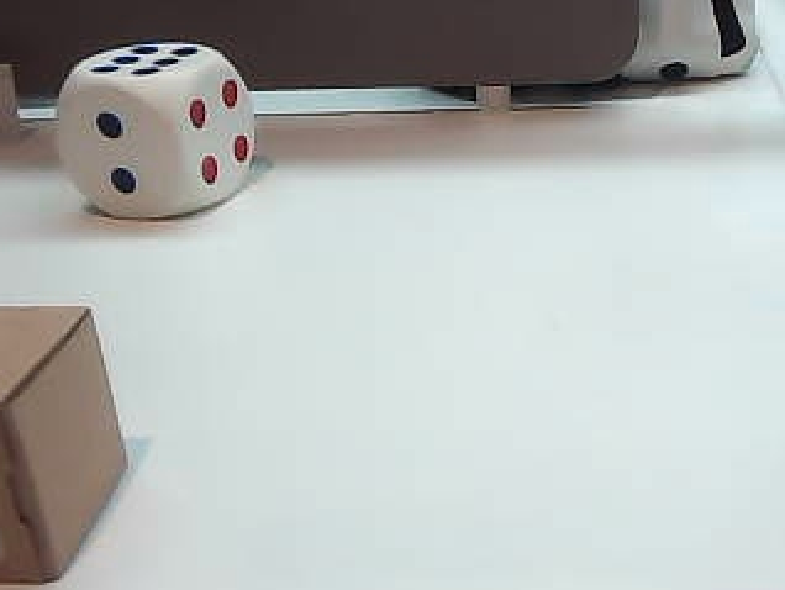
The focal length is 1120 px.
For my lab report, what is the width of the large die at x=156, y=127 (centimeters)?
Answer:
about 10.7 cm
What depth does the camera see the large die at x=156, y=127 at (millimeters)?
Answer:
about 603 mm
